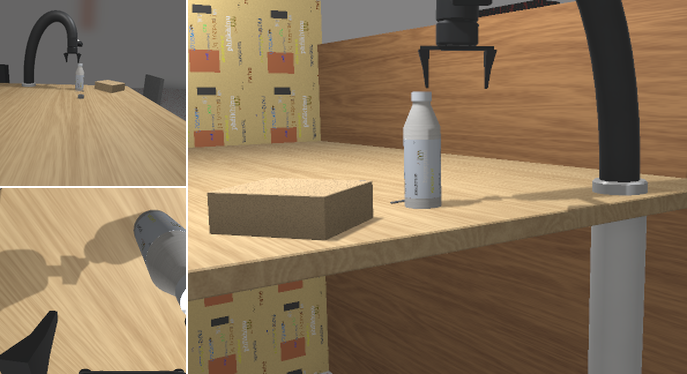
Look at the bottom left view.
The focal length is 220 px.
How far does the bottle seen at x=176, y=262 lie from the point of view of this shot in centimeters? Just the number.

15.2

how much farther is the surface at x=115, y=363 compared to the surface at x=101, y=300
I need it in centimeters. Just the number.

6.8

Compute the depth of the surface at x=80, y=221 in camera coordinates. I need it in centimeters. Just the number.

28.1

